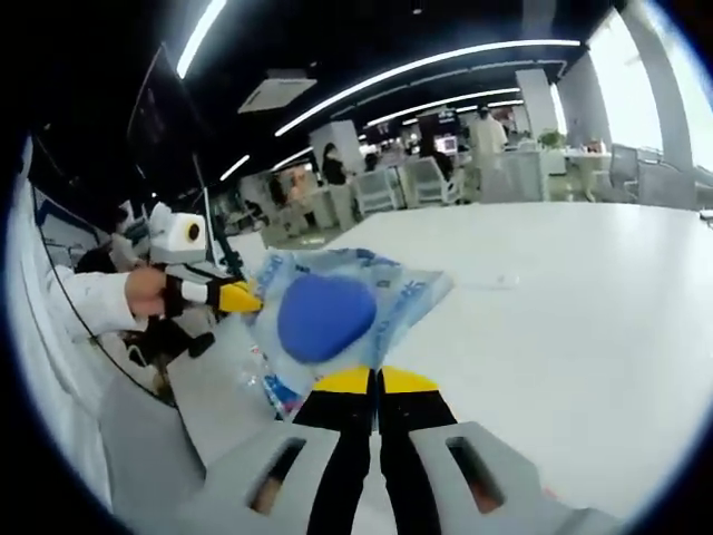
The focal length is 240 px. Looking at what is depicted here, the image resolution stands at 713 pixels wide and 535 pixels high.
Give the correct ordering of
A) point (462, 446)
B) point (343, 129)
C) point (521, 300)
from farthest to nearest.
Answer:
point (343, 129) → point (521, 300) → point (462, 446)

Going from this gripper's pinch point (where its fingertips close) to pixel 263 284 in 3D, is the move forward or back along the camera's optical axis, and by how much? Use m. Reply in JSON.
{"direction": "forward", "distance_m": 0.114}

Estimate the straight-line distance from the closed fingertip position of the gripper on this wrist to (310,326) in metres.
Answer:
0.080

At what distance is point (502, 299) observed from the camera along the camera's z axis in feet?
1.276

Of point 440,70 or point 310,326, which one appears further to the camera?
point 440,70

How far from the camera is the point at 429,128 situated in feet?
9.458

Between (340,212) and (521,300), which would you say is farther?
(340,212)

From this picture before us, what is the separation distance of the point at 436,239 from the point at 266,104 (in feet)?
11.082

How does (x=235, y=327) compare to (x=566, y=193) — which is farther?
(x=566, y=193)

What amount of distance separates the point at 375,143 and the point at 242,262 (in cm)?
320.3

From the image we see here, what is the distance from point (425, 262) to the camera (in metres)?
0.615

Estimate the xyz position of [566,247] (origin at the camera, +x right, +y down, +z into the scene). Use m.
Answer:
(0.499, -0.032, 0.439)

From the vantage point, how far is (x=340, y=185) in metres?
3.574

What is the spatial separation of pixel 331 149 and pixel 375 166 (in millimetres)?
844

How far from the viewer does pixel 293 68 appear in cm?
226.5

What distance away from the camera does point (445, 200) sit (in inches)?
97.59

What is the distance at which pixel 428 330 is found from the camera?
38.7 centimetres

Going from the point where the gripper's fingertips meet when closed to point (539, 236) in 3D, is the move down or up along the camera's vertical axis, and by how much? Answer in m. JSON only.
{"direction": "up", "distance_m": 0.122}

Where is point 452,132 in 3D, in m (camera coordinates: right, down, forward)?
(1.182, -1.802, 2.808)

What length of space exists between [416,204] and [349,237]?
6.865 ft

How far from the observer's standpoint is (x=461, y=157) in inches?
117.03

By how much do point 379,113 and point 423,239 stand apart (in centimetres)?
548.1

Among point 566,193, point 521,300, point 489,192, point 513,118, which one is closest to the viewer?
point 521,300

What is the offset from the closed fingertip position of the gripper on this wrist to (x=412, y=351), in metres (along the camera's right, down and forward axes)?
(0.060, 0.091, 0.227)

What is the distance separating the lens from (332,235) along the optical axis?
404.1cm

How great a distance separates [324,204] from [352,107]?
2880mm

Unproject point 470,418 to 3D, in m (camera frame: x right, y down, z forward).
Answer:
(0.123, 0.190, 0.217)
